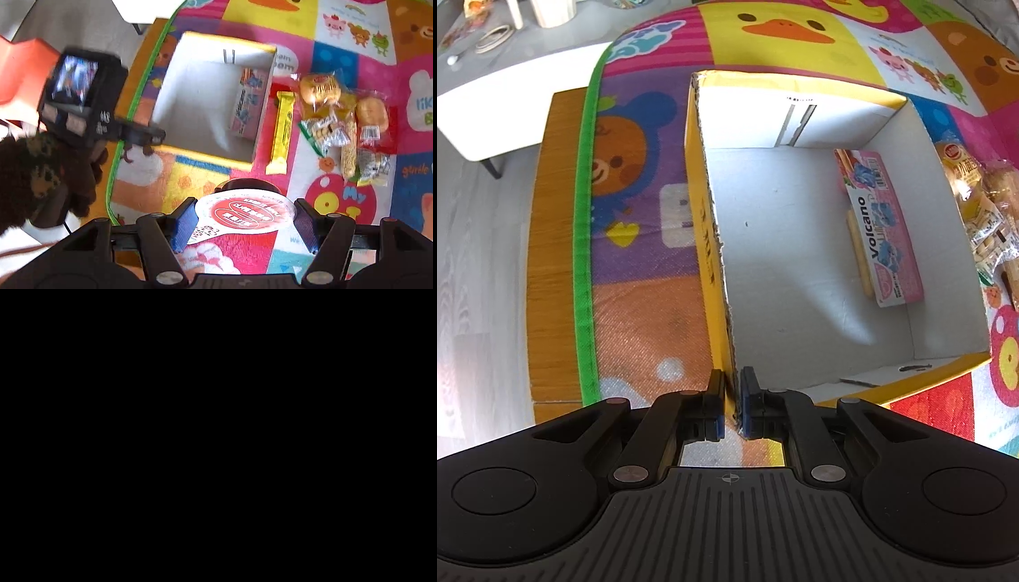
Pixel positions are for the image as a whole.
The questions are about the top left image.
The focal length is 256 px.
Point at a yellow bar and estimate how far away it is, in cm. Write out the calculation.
Position in the image: (281, 130)
Edge pixels: (275, 174), (286, 91)
Apparent span = √((286 − 275)² + (174 − 91)²) = 84 px
Physical span ≈ 14.2 cm
Depth = focal length × physical span ÷ apparent span = 256 × 14.2 ÷ 84 = 43.3 cm
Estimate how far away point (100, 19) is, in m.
1.112
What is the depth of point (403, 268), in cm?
5.4
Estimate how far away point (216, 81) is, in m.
0.445
